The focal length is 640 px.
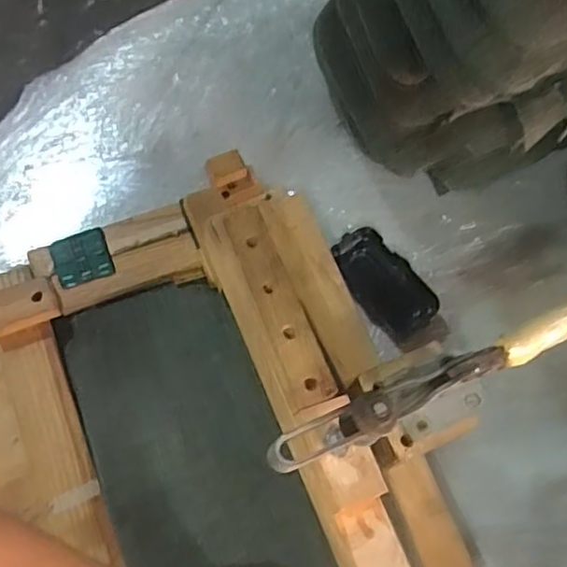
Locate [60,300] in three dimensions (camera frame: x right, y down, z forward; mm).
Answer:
(-189, 14, 536)

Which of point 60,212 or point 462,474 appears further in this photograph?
point 60,212

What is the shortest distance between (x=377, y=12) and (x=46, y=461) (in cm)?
43.5

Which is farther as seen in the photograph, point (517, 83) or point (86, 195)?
point (86, 195)

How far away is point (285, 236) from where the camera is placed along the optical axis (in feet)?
1.89

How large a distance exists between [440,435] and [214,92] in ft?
1.45

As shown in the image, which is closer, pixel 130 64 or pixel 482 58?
pixel 482 58

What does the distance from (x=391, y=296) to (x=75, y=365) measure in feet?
0.97

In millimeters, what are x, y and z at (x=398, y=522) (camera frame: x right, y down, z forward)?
(88, 184, 488)

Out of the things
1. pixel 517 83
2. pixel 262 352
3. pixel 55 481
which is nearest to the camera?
pixel 517 83

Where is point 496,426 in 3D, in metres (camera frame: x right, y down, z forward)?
(0.189, 0.127, 0.569)

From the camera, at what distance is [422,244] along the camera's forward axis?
63.4cm

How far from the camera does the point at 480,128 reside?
526 mm

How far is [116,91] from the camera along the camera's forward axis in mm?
684

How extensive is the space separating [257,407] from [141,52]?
0.43 m

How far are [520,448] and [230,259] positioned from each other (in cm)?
31.2

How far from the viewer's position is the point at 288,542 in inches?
18.37

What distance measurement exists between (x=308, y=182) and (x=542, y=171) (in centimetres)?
24.0

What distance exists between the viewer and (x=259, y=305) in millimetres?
462

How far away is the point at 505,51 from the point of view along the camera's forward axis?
37.1 centimetres

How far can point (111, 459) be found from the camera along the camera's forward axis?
0.49 meters

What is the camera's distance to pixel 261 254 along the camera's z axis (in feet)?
1.54

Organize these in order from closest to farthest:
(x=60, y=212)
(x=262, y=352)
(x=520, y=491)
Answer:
(x=262, y=352) < (x=520, y=491) < (x=60, y=212)
